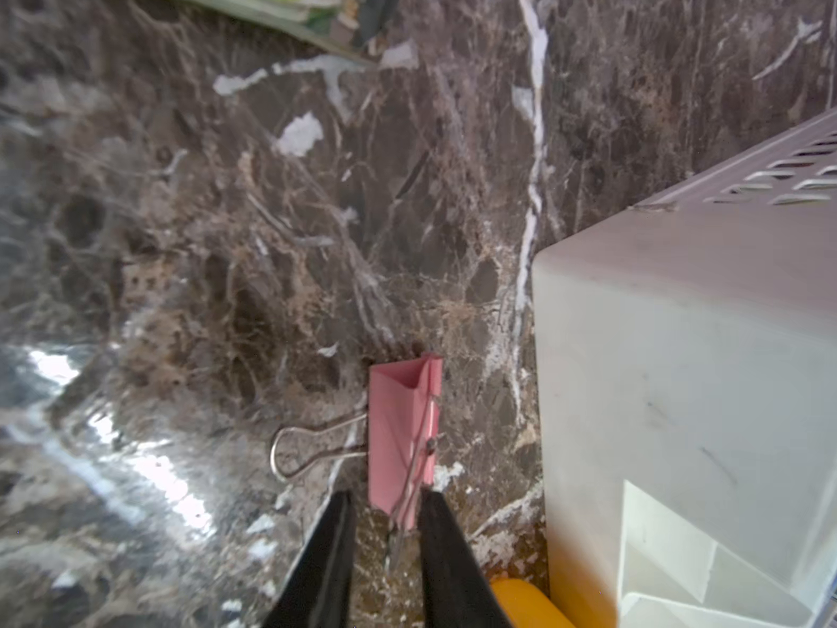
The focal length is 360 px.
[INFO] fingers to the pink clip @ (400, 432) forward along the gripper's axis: 0.9 in
